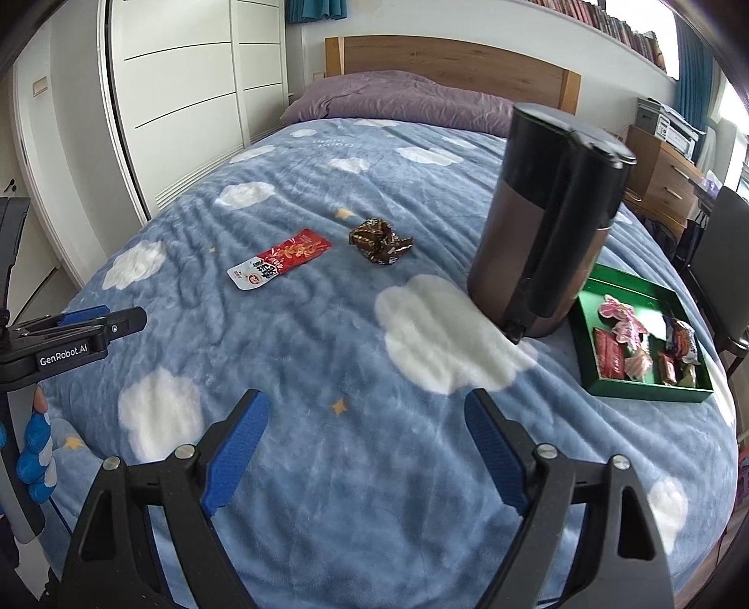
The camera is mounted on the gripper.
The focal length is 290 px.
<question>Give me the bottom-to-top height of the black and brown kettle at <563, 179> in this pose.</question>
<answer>As it sits, the black and brown kettle at <563, 179> is 0.220 metres tall.</answer>
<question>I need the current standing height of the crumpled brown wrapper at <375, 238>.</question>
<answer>The crumpled brown wrapper at <375, 238> stands 0.050 metres high.</answer>
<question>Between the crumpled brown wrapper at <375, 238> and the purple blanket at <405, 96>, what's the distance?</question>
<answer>The 3D distance between the crumpled brown wrapper at <375, 238> and the purple blanket at <405, 96> comes to 1.065 metres.</answer>
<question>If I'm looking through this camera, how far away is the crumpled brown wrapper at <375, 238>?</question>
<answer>Measured from the camera, the crumpled brown wrapper at <375, 238> is 0.343 metres away.</answer>
